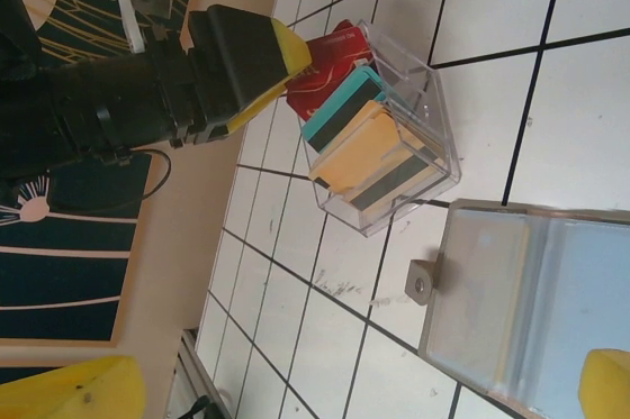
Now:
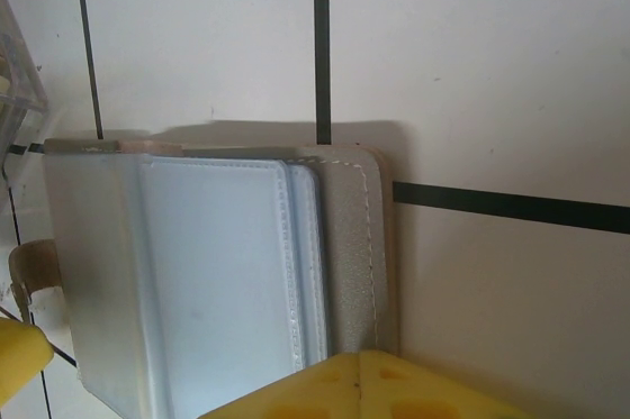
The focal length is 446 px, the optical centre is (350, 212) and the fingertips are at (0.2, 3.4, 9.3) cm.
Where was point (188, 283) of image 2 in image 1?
[577, 294]
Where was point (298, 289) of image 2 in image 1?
out of view
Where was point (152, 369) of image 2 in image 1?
[519, 345]
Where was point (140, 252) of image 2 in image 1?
[533, 273]
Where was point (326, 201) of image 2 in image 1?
out of view
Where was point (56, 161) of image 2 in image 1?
[469, 213]
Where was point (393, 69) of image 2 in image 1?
out of view
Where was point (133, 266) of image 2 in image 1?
[523, 281]
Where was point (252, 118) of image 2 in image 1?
out of view
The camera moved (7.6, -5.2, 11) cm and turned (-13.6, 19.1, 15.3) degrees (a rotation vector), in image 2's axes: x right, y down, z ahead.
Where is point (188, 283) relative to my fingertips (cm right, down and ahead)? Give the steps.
Match in image 1: (577, 294)
Lens distortion: small
With the camera's turn undone = (577, 294) rotated by (13.6, -19.1, -15.3) degrees = (411, 147)
Disparity in x = 411 − 188 = 223 px
Pixels from centre = 411 − 350 = 61 px
Depth = (focal length × move right − pixels from centre × move ahead) / disparity = (446 × 7.6 − 61 × 11) / 223 = (3389.6 − 671) / 223 = 2718.6 / 223 = 12.2 cm
Right of the camera = (x − centre x) × depth / focal length = (188 − 350) × 12.2 / 446 = -4.4 cm
Down from the camera = (y − centre y) × depth / focal length = (283 − 212) × 12.2 / 446 = 1.9 cm
From the fingertips = (right, down, depth) − fingertips = (-4.4, 1.9, 12.2) − (0.2, 3.4, 9.3) = (-4.6, -1.5, 2.9) cm
Would closing now pinch that exact spot? no
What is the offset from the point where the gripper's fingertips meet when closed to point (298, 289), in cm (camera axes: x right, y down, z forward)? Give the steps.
Match in image 1: out of view, so can't triangulate
Depth by eye ≈ 9.6 cm
Right of the camera = (x − centre x) × depth / focal length = (298 − 350) × 9.6 / 446 = -1.1 cm
Down from the camera = (y − centre y) × depth / focal length = (289 − 212) × 9.6 / 446 = 1.7 cm
From the fingertips = (right, down, depth) − fingertips = (-1.1, 1.7, 9.6) − (0.2, 3.4, 9.3) = (-1.3, -1.7, 0.3) cm
Would closing now pinch that exact spot? maybe
